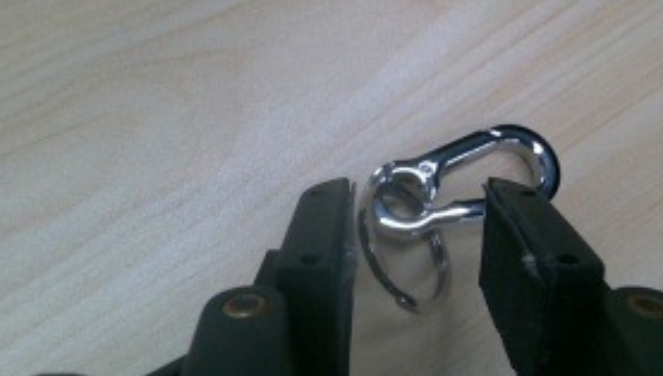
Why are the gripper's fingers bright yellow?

They're black, not yellow.

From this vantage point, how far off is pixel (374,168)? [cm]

12.5 cm.

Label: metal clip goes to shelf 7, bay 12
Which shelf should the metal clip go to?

Shelf 7

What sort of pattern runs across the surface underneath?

It has a soft, streaky wood grain running diagonally.

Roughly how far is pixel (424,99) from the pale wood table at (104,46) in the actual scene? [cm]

7.8 cm.

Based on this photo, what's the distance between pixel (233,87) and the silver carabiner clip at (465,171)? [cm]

6.0 cm.

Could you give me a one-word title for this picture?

Carabiner

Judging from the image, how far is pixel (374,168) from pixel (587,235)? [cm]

5.6 cm.

